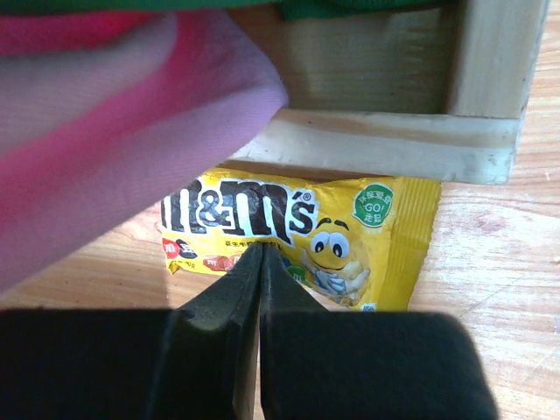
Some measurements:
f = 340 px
Distance of the packet at (350, 227) relative to the surface at (116, 187)?
8.5cm

Is it more than 7cm from the camera to the packet at (350, 227)?
yes

What's the distance to the surface at (537, 261) from the camera position?
12.3cm

